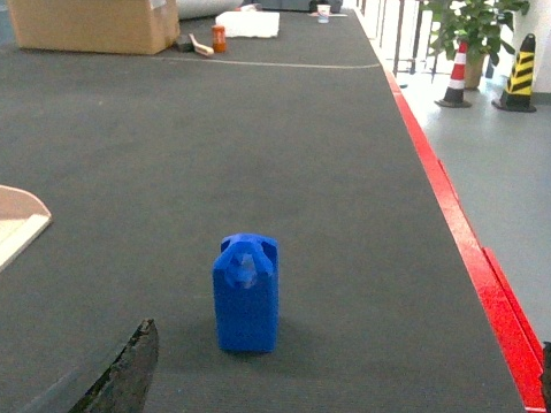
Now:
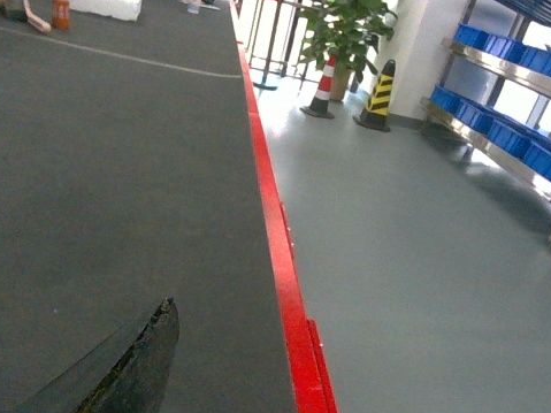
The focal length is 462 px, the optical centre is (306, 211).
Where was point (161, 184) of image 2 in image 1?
[326, 154]
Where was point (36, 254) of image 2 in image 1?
[241, 206]
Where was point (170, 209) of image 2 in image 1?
[338, 171]
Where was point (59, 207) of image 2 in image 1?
[249, 175]
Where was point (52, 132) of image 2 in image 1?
[231, 125]
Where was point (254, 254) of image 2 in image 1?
[420, 200]
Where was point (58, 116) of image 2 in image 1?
[233, 114]
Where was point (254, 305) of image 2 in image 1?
[428, 236]
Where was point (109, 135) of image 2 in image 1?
[276, 122]
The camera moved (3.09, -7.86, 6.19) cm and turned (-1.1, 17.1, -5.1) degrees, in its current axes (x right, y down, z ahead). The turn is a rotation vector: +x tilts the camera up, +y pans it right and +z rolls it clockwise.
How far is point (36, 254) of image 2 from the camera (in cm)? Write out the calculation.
Same point in image 1: (241, 206)
Lens distortion: small
Without the rotation = (241, 206) rotated by (1.1, -17.1, 5.1) degrees = (91, 183)
Shift in y = 183 - 254 = -71 px
Pixels from centre = 183 - 211 = -28 px
Depth = (focal length · move down - pixels from centre · move ahead) / shift = (462 · (-7.86) - (-28) · 6.19) / (-71) = (-3631.32 - (-173.32)) / (-71) = -3458 / (-71) = 48.7 cm
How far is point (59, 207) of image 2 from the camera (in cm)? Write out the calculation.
Same point in image 1: (249, 175)
Lens distortion: small
Without the rotation = (249, 175) rotated by (1.1, -17.1, 5.1) degrees = (103, 151)
Shift in y = 151 - 207 = -56 px
Pixels from centre = 151 - 211 = -60 px
Depth = (focal length · move down - pixels from centre · move ahead) / shift = (462 · (-7.86) - (-60) · 6.19) / (-56) = (-3631.32 - (-371.4)) / (-56) = -3259.92 / (-56) = 58.2 cm
